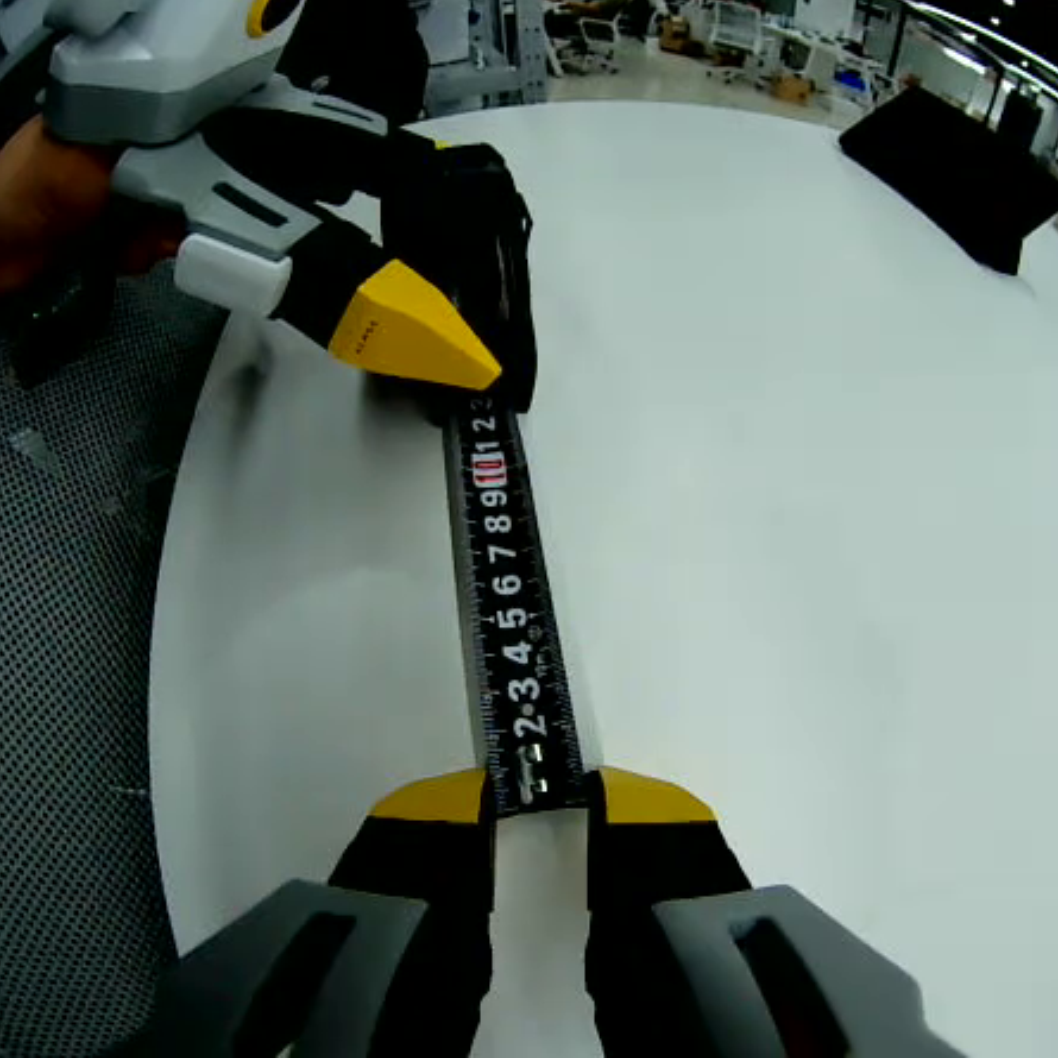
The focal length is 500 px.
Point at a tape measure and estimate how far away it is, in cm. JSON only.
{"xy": [514, 655], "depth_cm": 12.3}
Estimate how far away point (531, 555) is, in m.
0.143
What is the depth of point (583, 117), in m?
0.365
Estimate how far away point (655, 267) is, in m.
0.212
